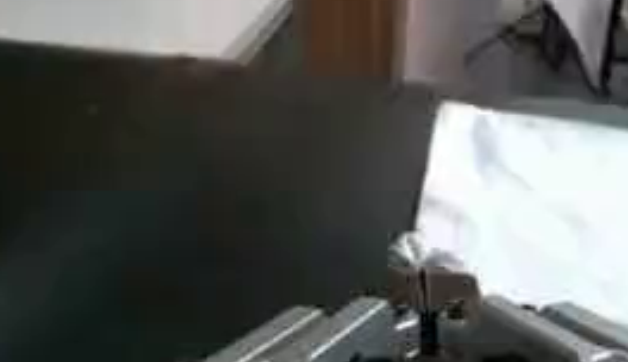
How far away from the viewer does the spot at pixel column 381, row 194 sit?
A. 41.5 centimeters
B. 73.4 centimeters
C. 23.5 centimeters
A. 41.5 centimeters
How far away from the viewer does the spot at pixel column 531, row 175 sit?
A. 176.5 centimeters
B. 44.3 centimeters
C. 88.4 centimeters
B. 44.3 centimeters
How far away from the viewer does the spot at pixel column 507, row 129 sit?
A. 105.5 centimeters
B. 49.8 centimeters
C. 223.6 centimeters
B. 49.8 centimeters
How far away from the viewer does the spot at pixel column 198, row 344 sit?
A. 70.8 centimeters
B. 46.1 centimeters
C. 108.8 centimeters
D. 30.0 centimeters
D. 30.0 centimeters
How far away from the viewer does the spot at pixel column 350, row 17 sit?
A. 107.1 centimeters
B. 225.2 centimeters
A. 107.1 centimeters
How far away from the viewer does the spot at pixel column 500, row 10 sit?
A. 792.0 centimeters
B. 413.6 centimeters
B. 413.6 centimeters
